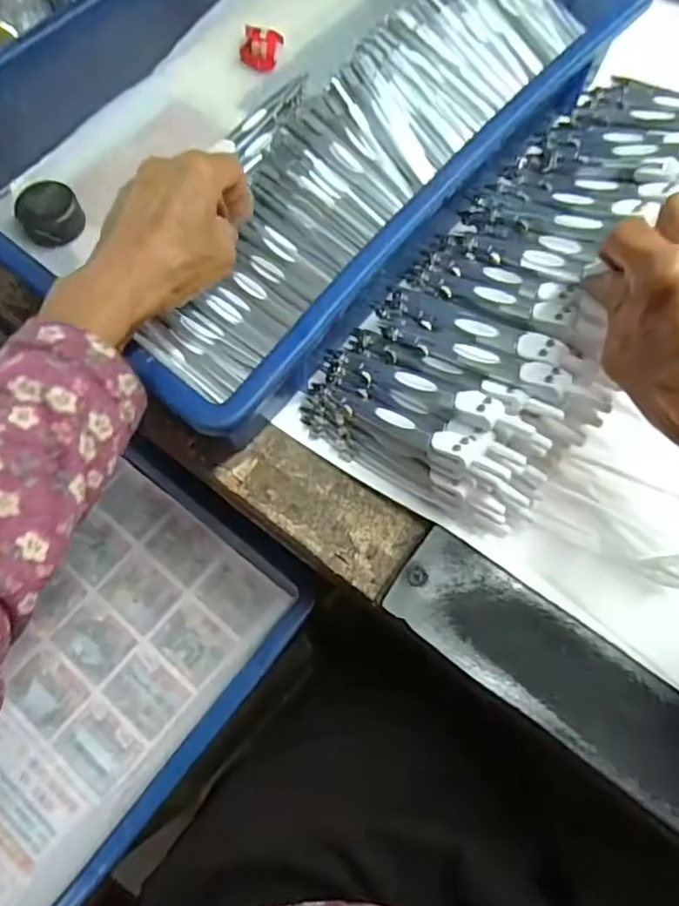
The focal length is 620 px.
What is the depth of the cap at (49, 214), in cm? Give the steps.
Opposite edges: (13, 214), (84, 214)
Actual size: about 4.6 cm
Size in the image = 84 - 13 = 71 px
Distance = focal length * actual size / size in the image = 620 * 4.6 / 71 = 40.2 cm
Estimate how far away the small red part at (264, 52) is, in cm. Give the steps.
Opposite edges: (268, 28), (256, 72)
Actual size: about 3.4 cm
Size in the image = sqrt((268 - 256)^2 + (72 - 28)^2) = 46 px
Distance = focal length * actual size / size in the image = 620 * 3.4 / 46 = 45.8 cm
